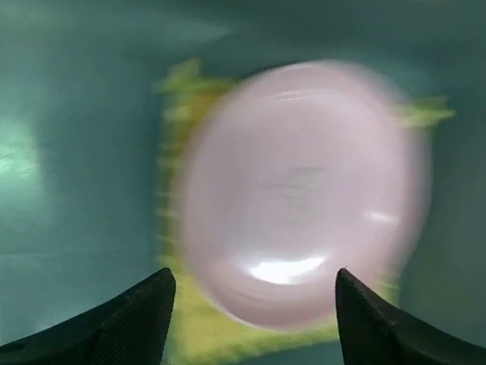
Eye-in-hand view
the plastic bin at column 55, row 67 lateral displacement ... left by 4.5in
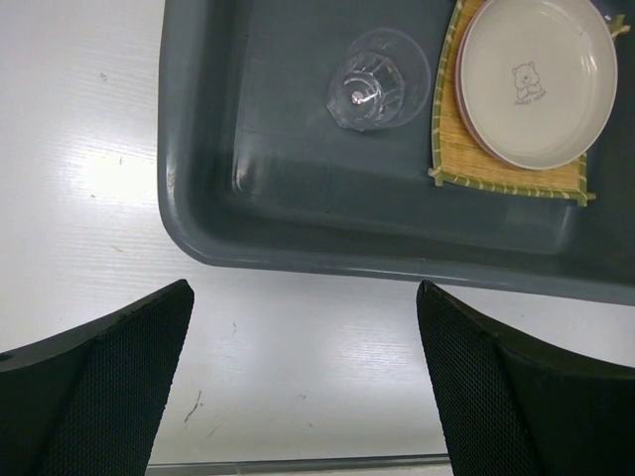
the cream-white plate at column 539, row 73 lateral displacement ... right by 10.0in
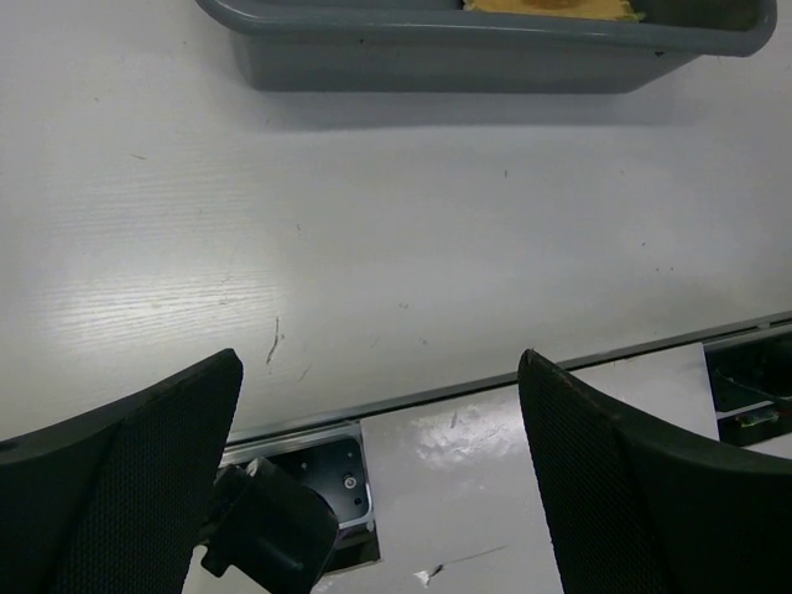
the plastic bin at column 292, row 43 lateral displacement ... left by 2.8in
